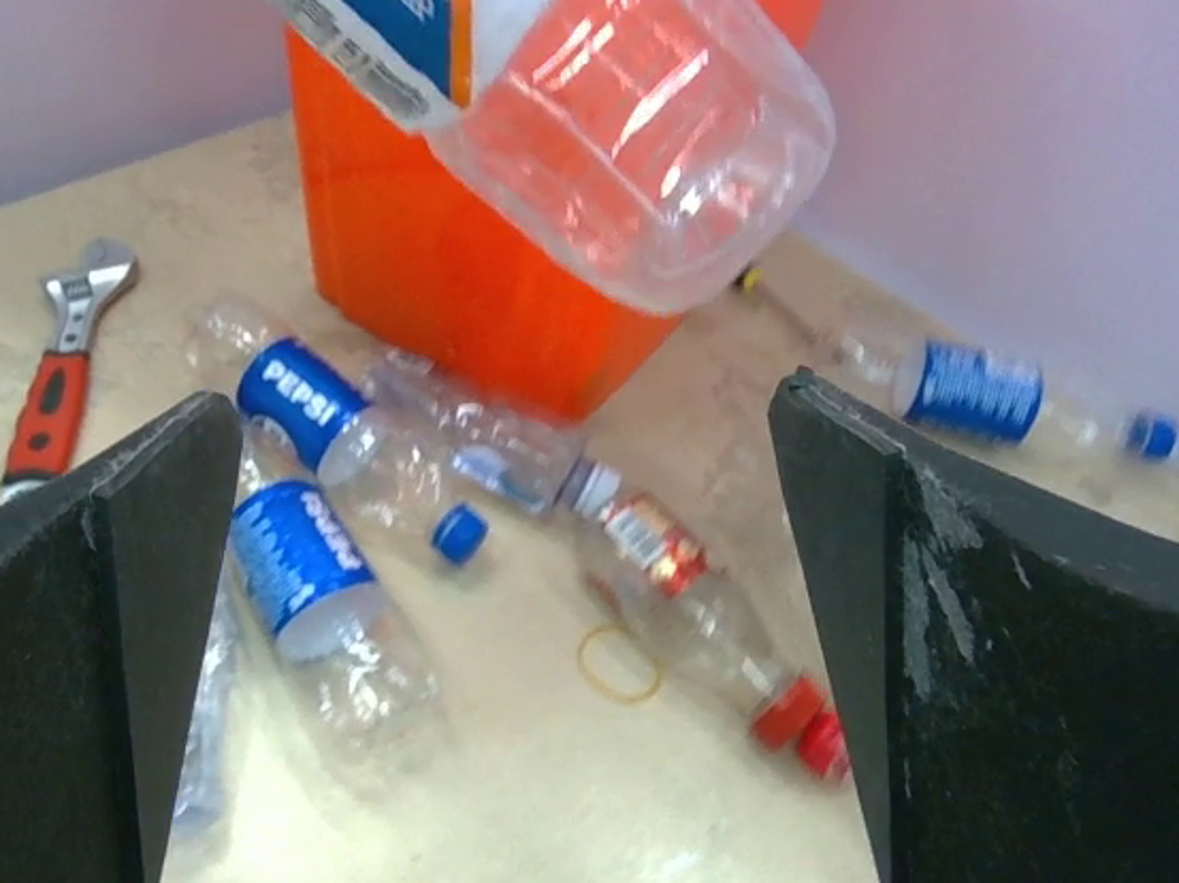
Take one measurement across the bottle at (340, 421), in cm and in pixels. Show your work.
Real size ≈ 4.9 cm
Opposite edges: (304, 465), (362, 397)
Apparent size = √((362 − 304)² + (465 − 397)²) = 89 px
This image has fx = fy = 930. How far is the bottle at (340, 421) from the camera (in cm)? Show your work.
Distance from the camera = focal length × real size / apparent size = 930 × 4.9 / 89 = 51.2 cm
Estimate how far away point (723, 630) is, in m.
0.47
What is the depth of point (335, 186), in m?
0.53
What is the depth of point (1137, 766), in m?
0.06
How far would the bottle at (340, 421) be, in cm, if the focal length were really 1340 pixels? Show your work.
Distance from the camera = focal length × real size / apparent size = 1340 × 4.9 / 89 = 73.8 cm
